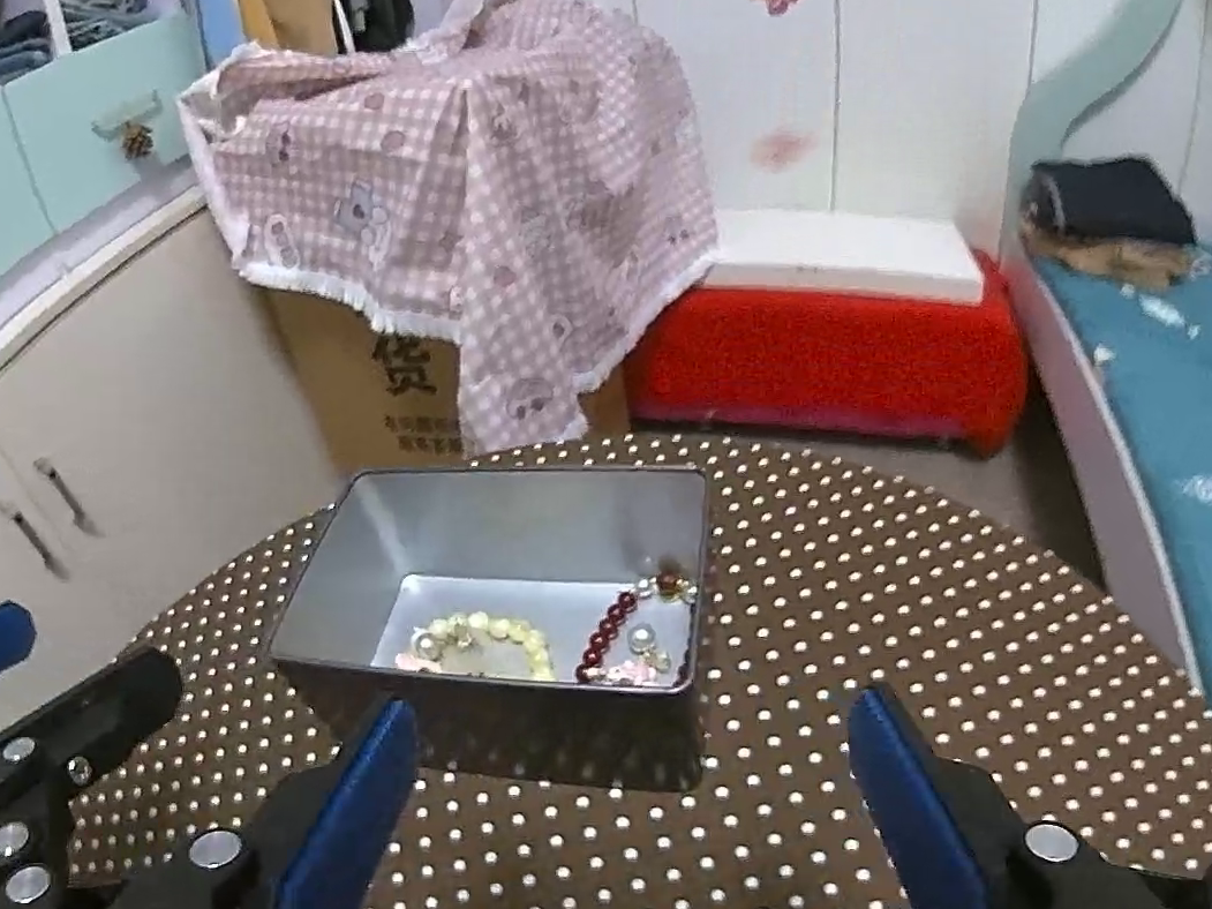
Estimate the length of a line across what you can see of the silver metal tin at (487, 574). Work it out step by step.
Physical span ~ 11.5 cm
Opposite edges: (482, 773), (490, 468)
Apparent span = sqrt((490 - 482)**2 + (773 - 468)**2) = 305 px
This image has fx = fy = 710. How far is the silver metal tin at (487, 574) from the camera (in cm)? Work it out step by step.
Depth = focal length * physical span / apparent span = 710 * 11.5 / 305 = 26.8 cm
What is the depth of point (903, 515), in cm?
32.0
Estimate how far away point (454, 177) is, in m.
0.732
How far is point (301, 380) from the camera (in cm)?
109.5
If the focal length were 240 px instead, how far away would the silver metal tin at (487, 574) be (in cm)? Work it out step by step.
Depth = focal length * physical span / apparent span = 240 * 11.5 / 305 = 9.0 cm
